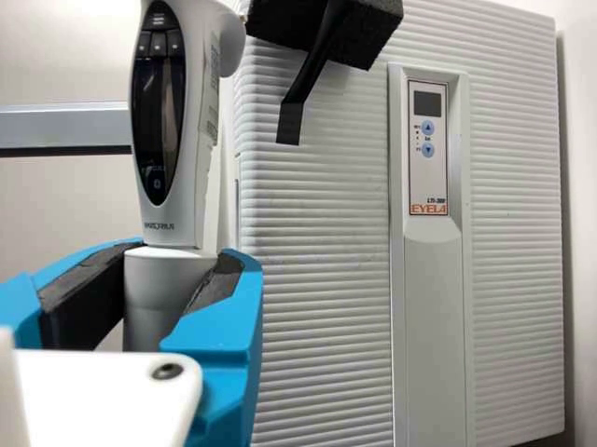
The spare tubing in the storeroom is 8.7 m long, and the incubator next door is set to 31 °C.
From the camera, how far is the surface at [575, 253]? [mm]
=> The depth of the surface at [575, 253] is 409 millimetres.
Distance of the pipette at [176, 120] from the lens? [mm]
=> In this image, the depth of the pipette at [176, 120] is roughly 112 millimetres.
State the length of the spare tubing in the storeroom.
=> The spare tubing in the storeroom is 8.7 m long.
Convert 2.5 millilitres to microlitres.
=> 2,500 microlitres
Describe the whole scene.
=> A gripper with blue fingers and black pads holds a light grey electronic pipette upright. Behind it is a large white appliance with a ribbed front and a small control panel labelled EYELA. A black object hangs into view at the top, and a white part with a dark screw or hole is at the lower left.
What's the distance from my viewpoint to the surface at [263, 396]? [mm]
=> Looking through the camera, the surface at [263, 396] is about 319 millimetres away.
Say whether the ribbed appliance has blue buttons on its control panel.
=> Yes, its control panel has blue buttons.
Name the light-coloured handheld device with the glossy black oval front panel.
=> An electronic pipette
